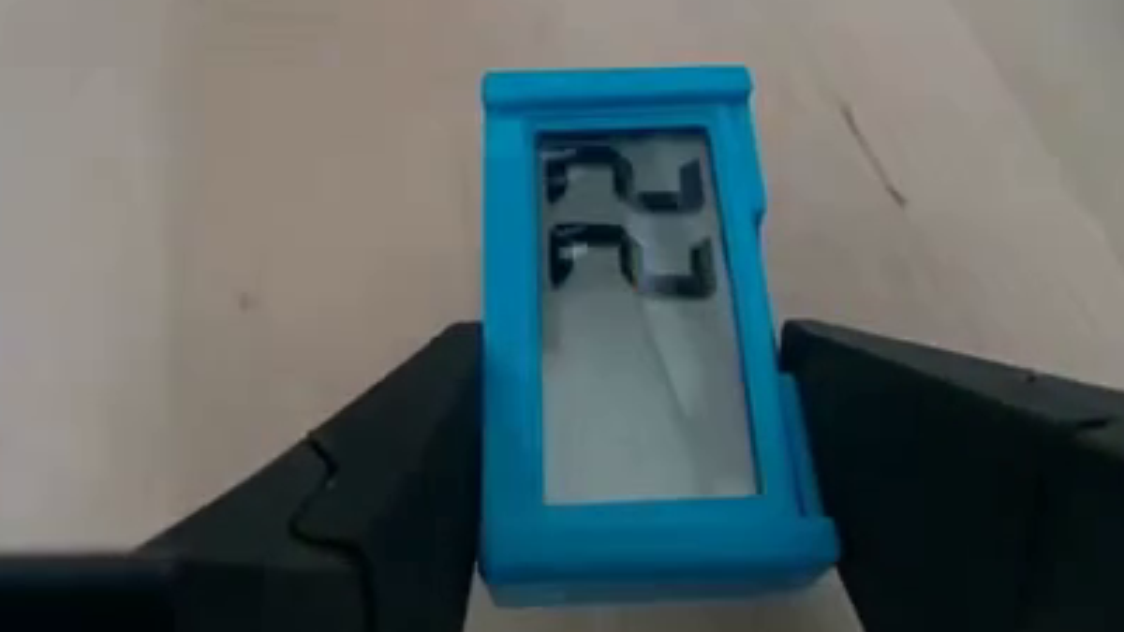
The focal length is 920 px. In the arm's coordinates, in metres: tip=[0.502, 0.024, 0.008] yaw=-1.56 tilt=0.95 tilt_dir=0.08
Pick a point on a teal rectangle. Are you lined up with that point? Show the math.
Teal rectangle: pixel (622, 318)
Spot straight below the gripper: (649, 366)
Offset right in the image: about -0.003 m
Offset up in the image: about 0.002 m
Image right, in the arm's axes = (cos(yaw), sin(yaw)) = (cos(-1.56), sin(-1.56)) = (0.011, -1.000)
Image up, in the arm's axes = (-sin(yaw), cos(yaw)) = (1.000, 0.011)
Move = offset right * image right + offset up * image up = -0.003 * (0.011, -1.000) + 0.002 * (1.000, 0.011) = (0.002, 0.003) m
New position = tip + move = (0.502, 0.024) + (0.002, 0.003) = (0.504, 0.027) m
Distance to move = sqrt(0.002^2 + 0.003^2) = 0.004 m
Lined up (within 0.02 m)? 0.004 < 0.02, so yes
